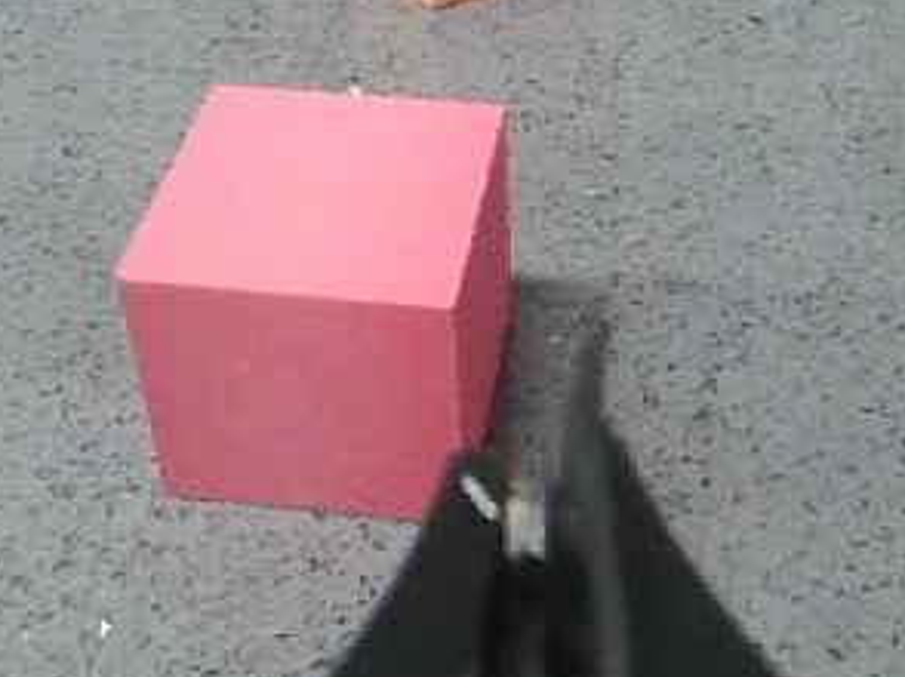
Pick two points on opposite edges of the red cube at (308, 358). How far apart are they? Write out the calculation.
Actual size ≈ 8.3 cm
Edge pixels: (298, 507), (328, 93)
Apparent size = √((328 - 298)² + (507 - 93)²) = 415 px
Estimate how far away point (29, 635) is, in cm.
28.1
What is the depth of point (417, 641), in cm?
8.5
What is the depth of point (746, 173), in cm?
38.4
